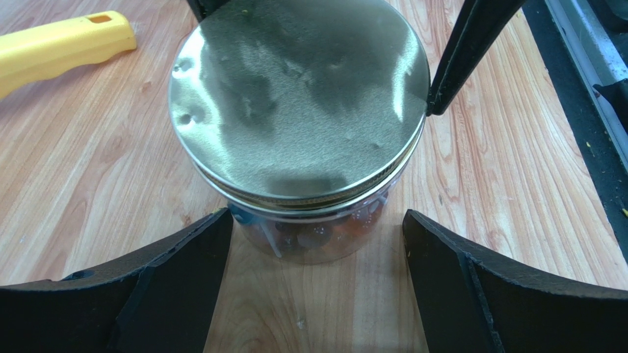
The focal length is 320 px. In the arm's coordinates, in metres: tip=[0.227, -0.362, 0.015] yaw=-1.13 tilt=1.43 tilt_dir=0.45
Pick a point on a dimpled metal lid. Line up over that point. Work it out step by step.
Dimpled metal lid: at (300, 80)
Spot straight below the gripper: (317, 220)
Gap right in the picture ≈ -0.002 m
Gap up in the picture ≈ 0.015 m
Picture right, in the arm's axes = (cos(yaw), sin(yaw)) = (cos(-1.13), sin(-1.13)) = (0.427, -0.904)
Picture up, in the arm's axes = (-sin(yaw), cos(yaw)) = (0.904, 0.427)
Move = gap right * picture right + gap up * picture up = -0.002 * (0.427, -0.904) + 0.015 * (0.904, 0.427) = (0.013, 0.008) m
Target = tip + move = (0.227, -0.362) + (0.013, 0.008) = (0.240, -0.354) m
Distance to move = sqrt(0.013^2 + 0.008^2) = 0.015 m
Lined up already (within 0.02 m)? 0.015 < 0.02, so yes
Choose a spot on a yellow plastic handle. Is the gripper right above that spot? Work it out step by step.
Yellow plastic handle: at (60, 45)
Spot straight below the gripper: (317, 220)
Gap right in the picture ≈ -0.152 m
Gap up in the picture ≈ 0.102 m
Picture right, in the arm's axes = (cos(yaw), sin(yaw)) = (cos(-1.13), sin(-1.13)) = (0.427, -0.904)
Picture up, in the arm's axes = (-sin(yaw), cos(yaw)) = (0.904, 0.427)
Move = gap right * picture right + gap up * picture up = -0.152 * (0.427, -0.904) + 0.102 * (0.904, 0.427) = (0.027, 0.181) m
Target = tip + move = (0.227, -0.362) + (0.027, 0.181) = (0.254, -0.181) m
Distance to move = sqrt(0.027^2 + 0.181^2) = 0.183 m
Lined up (within 0.02 m)? 0.183 >= 0.02, so no
